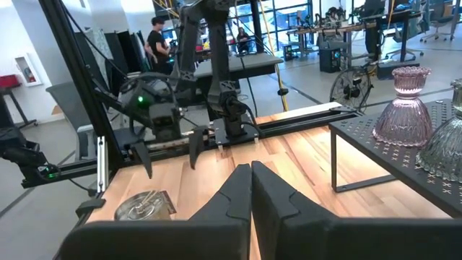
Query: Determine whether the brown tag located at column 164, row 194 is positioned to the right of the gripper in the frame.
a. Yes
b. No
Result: b.
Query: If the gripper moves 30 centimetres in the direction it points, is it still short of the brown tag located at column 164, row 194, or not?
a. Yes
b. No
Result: b.
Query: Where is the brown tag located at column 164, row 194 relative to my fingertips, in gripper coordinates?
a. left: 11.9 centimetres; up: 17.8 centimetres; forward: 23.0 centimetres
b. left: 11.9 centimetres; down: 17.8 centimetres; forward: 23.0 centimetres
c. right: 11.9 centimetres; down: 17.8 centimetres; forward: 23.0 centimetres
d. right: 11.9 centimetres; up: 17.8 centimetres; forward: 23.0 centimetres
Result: b.
